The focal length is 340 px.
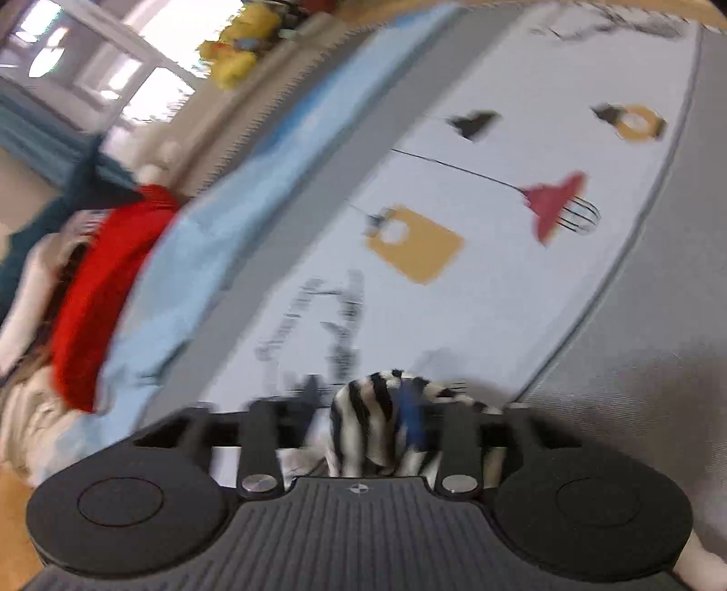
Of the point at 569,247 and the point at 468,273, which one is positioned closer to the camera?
the point at 569,247

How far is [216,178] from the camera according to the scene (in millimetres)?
986

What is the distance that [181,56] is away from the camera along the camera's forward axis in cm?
125.1

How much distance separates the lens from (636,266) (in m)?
0.183

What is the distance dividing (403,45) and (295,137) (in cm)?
31.4

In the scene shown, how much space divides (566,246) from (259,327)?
0.388 meters

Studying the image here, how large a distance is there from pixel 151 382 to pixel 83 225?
42.6cm

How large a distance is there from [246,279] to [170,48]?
1.692m

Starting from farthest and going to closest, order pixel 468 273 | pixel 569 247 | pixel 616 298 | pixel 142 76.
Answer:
pixel 142 76
pixel 468 273
pixel 569 247
pixel 616 298

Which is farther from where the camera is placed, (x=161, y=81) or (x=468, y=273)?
(x=161, y=81)

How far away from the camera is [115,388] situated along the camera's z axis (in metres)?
0.659

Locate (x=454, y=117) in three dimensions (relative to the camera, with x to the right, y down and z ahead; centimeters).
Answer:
(11.9, -24.3, 38.1)

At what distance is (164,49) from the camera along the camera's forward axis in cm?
118.3

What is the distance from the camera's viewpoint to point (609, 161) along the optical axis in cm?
22.2

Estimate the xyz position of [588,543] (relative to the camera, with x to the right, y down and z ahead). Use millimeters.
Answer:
(36, 38, 35)

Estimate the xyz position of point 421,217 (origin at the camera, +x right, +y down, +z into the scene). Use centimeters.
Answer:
(6.2, -9.3, 34.5)

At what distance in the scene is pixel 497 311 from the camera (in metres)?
0.249

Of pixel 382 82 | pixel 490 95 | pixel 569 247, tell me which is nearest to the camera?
pixel 569 247

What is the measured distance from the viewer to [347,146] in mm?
526

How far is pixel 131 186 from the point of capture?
2.184 ft

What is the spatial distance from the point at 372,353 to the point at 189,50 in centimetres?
192.5

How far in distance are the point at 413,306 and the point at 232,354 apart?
12.03 inches
